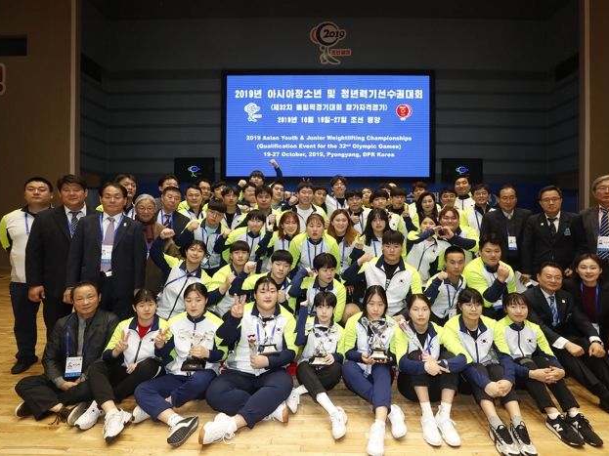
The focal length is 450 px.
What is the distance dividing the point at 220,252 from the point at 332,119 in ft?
19.6

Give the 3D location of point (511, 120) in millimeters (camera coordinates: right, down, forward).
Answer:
(4739, -2459, 10244)

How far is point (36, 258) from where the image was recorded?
158 inches

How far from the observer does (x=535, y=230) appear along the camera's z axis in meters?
4.33

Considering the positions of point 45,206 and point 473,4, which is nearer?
point 45,206

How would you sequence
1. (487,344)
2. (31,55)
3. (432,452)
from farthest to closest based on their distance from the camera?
1. (31,55)
2. (487,344)
3. (432,452)

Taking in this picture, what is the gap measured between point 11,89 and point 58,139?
1.46 meters

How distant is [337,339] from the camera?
3.64 meters

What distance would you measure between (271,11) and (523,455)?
9855 millimetres

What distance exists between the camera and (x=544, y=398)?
311cm

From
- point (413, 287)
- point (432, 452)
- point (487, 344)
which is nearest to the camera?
point (432, 452)

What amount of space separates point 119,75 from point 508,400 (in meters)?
10.6

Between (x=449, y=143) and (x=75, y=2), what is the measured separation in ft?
27.2

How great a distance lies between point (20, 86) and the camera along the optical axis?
953 centimetres

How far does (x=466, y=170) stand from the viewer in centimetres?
1003

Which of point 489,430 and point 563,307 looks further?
point 563,307

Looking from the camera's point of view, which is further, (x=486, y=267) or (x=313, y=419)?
(x=486, y=267)

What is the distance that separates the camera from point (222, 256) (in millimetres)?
4758

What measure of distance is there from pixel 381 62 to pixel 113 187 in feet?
25.4

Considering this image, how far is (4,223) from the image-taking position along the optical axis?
14.7ft

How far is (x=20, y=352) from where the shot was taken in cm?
427

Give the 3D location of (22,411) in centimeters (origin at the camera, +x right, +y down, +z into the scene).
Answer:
(-201, 131, 332)

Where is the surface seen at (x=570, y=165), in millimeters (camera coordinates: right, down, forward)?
(5591, -1316, 9379)
